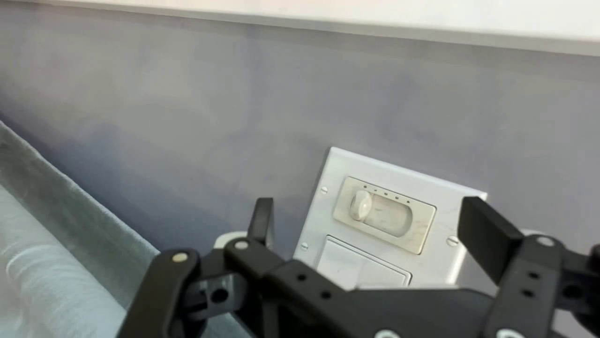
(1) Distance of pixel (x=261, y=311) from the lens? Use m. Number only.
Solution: 0.099
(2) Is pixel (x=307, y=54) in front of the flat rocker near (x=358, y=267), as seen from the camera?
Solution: No.
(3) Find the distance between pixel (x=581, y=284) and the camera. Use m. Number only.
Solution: 0.111
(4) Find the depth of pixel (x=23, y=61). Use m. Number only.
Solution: 0.625
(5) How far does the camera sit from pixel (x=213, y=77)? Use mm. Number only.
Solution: 356
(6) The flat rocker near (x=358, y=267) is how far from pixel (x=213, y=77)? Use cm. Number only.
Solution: 23.9
